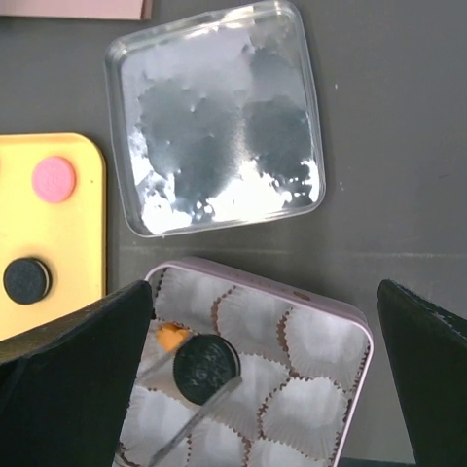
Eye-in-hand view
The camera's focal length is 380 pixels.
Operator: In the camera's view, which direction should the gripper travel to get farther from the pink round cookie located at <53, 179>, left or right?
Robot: Right.
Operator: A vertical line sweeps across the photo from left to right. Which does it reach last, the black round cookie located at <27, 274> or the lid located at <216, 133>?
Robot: The lid.
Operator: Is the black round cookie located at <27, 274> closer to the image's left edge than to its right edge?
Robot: Yes.
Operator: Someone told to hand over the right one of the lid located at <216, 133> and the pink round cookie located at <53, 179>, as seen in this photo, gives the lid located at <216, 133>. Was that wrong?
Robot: No.
